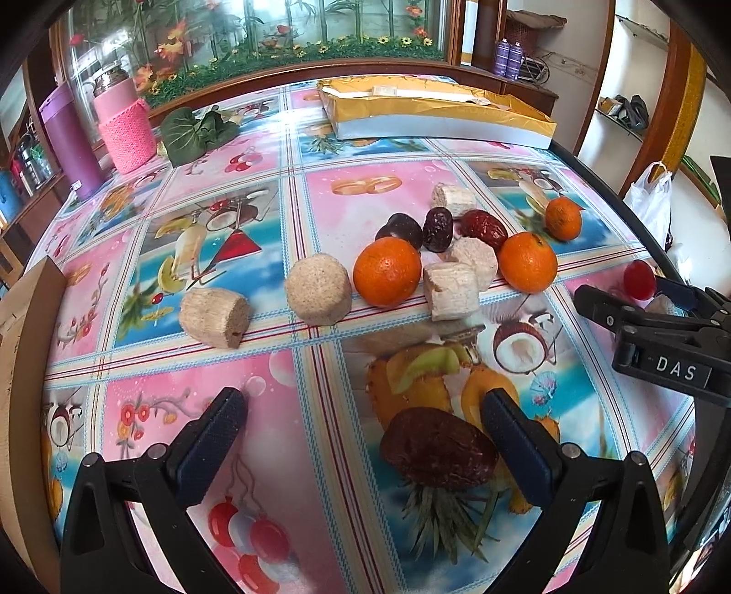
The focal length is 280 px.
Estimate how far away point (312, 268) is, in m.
0.123
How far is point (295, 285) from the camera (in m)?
0.121
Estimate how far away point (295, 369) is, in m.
0.120
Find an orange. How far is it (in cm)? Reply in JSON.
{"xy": [387, 271], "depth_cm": 11.8}
